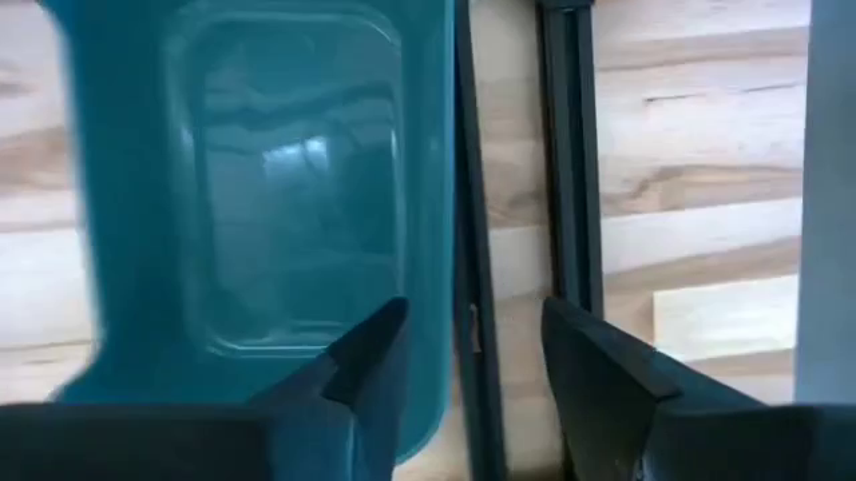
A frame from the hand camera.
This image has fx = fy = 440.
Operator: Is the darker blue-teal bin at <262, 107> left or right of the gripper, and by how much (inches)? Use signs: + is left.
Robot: 3.5
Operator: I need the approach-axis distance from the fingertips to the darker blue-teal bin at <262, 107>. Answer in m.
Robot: 0.113
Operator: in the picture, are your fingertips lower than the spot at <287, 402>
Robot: no
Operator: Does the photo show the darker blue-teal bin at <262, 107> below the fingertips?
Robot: no
